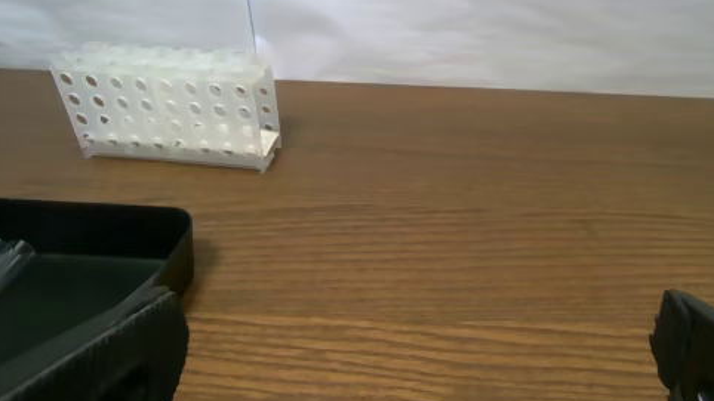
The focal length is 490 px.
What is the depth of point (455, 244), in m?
0.374
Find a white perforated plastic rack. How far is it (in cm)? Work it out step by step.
Position in the image: (165, 104)
Endpoints: (61, 95), (277, 113)
Size in pixels = sqrt((277 - 61)^2 + (113 - 95)^2) = 217 px
True size: about 19.0 cm
Distance = focal length * true size / size in pixels = 490 * 19.0 / 217 = 42.9 cm
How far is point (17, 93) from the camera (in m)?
0.560
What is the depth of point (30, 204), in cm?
32.3
